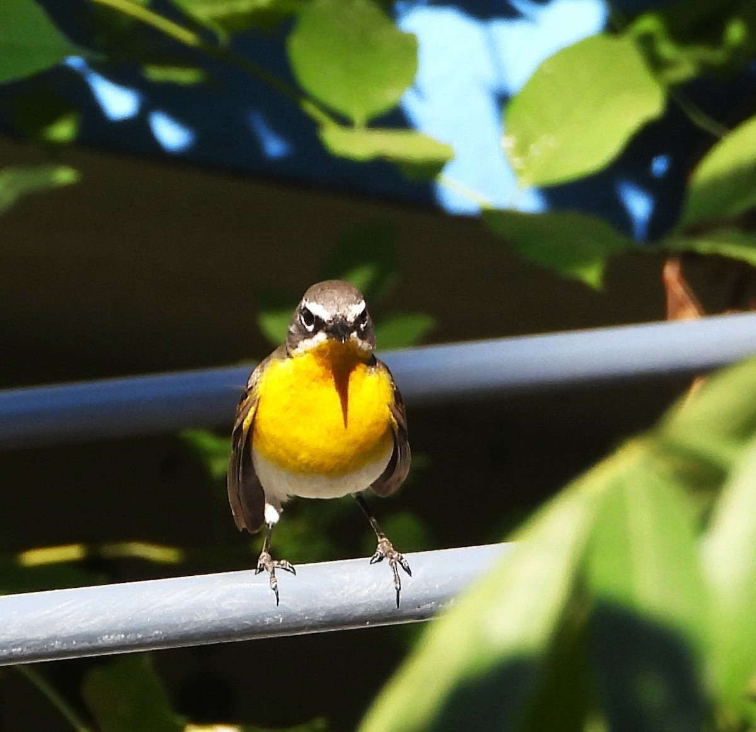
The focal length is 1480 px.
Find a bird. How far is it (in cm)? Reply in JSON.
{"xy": [320, 425], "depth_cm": 57.8}
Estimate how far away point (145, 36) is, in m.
0.613
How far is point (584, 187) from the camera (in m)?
0.685
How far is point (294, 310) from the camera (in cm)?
60.3
